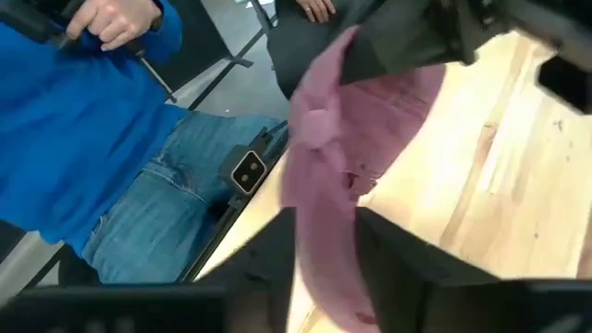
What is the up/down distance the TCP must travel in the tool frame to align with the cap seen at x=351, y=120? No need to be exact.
up by 0.02 metres

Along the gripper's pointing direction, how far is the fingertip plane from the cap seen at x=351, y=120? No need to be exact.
about 0.08 metres

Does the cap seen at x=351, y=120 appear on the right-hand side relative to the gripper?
yes

